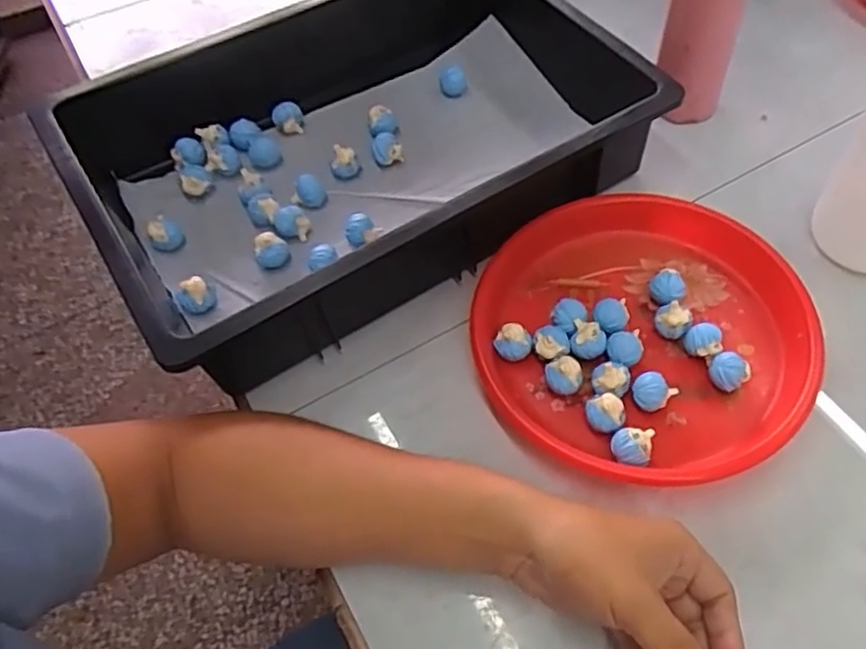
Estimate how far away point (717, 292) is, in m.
0.501
